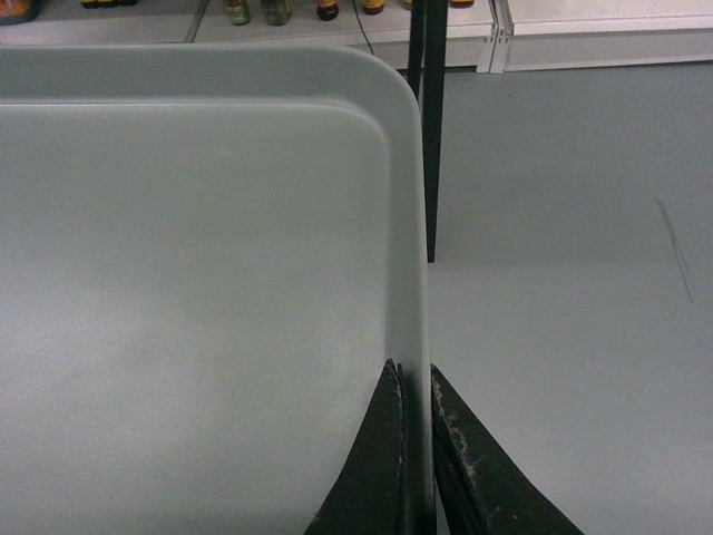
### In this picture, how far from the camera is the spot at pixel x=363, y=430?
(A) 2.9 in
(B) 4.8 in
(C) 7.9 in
(A) 2.9 in

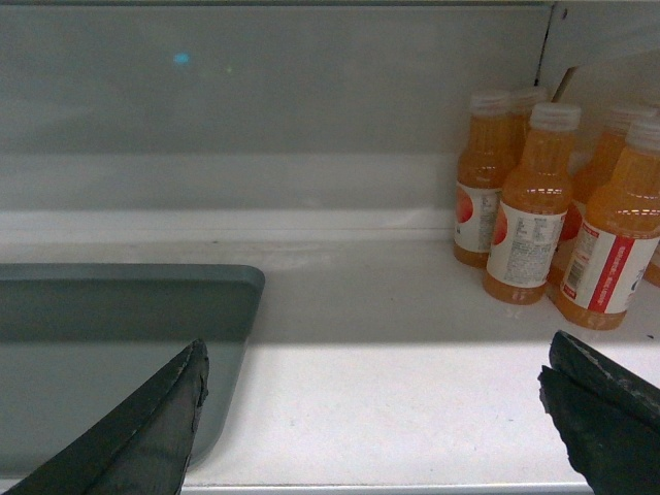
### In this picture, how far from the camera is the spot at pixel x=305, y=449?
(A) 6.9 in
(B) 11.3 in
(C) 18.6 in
(B) 11.3 in

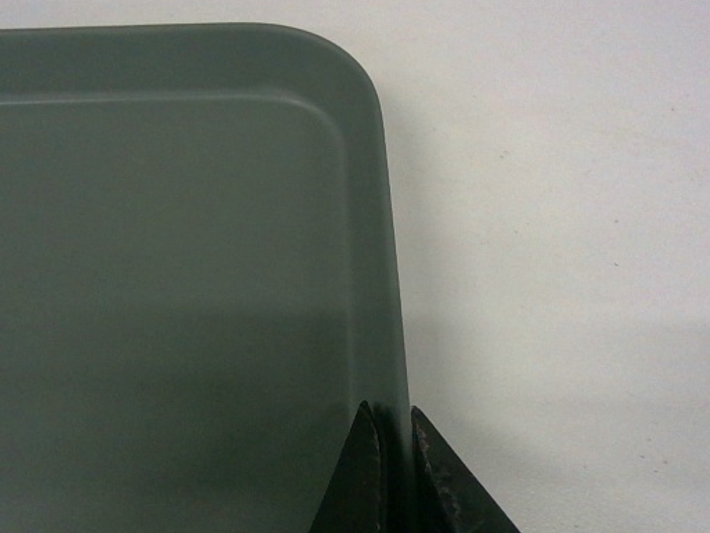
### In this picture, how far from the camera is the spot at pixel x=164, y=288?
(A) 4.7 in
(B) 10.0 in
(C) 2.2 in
(A) 4.7 in

